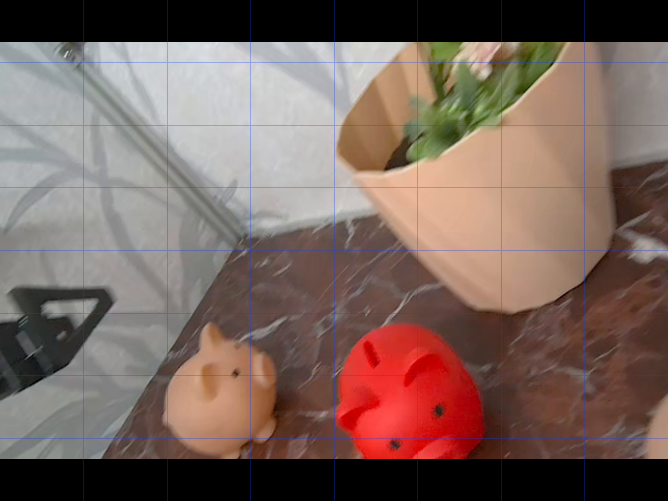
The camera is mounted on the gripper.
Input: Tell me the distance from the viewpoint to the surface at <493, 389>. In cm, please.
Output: I'd say 38.7 cm.
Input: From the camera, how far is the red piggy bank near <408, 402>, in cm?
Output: Approximately 31.2 cm.
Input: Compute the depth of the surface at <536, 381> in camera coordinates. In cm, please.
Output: Roughly 36.9 cm from the viewpoint.
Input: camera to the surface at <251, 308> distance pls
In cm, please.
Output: Looks like 72.1 cm.
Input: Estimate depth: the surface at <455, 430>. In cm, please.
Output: About 31.3 cm from the camera.
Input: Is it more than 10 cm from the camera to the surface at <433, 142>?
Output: yep
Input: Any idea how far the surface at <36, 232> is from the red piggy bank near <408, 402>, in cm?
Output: The distance is about 66.5 cm.
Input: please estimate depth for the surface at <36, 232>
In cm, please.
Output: 74.9 cm or so.
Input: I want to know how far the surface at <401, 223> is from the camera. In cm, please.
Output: Its depth is about 38.2 cm.
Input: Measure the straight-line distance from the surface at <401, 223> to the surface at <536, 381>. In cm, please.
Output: It comes to 15.9 cm.
